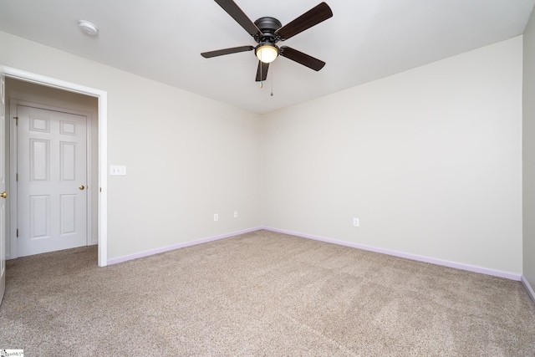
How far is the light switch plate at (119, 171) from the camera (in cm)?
274.4
